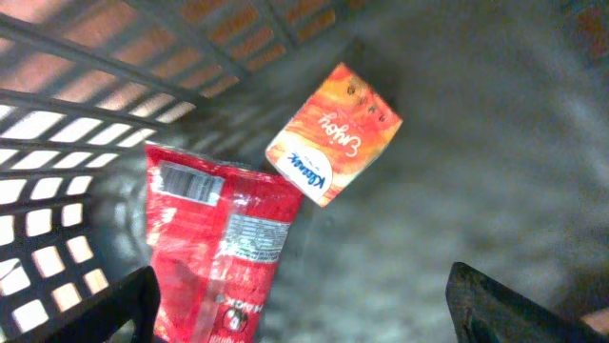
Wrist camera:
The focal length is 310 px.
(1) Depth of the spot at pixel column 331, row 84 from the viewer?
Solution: About 191 millimetres.
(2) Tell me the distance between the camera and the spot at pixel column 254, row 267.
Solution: About 212 millimetres.
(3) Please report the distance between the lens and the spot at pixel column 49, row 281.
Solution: About 208 millimetres.
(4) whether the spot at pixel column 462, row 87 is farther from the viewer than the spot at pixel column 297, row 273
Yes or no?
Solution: No.
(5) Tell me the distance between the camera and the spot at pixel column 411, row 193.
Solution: About 212 millimetres.
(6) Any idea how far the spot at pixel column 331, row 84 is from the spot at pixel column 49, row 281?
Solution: About 230 millimetres.
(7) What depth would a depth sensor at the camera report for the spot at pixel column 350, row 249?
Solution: About 224 millimetres.
